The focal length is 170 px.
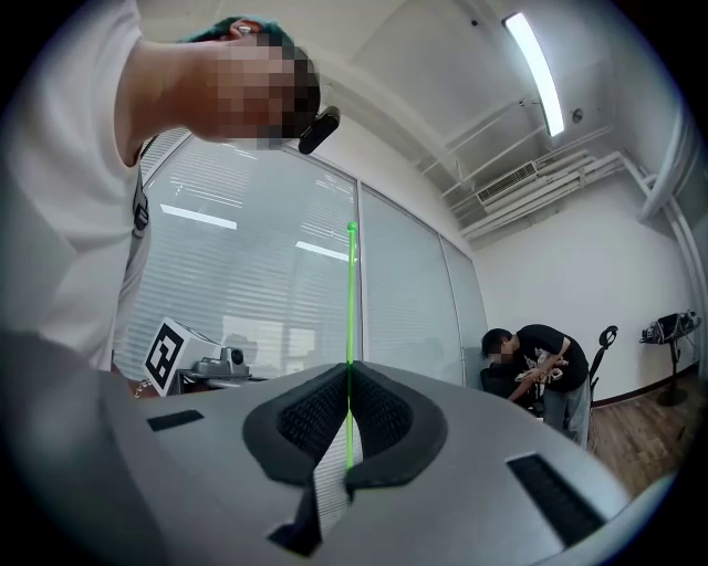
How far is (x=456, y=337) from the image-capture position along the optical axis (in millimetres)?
1282

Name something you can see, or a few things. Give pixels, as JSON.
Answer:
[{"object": "window blinds", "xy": [256, 289]}, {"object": "star stick", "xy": [351, 332]}]

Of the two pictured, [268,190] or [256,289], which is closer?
[256,289]

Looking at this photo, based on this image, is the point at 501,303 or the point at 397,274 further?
the point at 501,303

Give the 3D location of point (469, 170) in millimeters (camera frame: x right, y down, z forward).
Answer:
(1769, -1654, 1986)

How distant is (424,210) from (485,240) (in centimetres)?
162.6

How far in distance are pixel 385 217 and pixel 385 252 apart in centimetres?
34.1

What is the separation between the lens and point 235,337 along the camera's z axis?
0.496 m

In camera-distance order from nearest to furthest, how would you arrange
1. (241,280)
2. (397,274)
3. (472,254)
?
(241,280) < (397,274) < (472,254)

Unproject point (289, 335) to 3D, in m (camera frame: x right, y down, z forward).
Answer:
(-0.246, 0.217, 0.604)

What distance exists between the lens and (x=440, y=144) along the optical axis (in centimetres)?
171.3

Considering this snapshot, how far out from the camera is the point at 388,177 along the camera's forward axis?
5.053 feet

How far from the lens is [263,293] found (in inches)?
23.64

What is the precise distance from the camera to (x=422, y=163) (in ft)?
6.768

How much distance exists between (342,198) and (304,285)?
655 millimetres

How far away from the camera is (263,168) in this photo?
2.530 feet

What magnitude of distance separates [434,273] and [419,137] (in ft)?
5.919

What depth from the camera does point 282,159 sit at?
863 mm
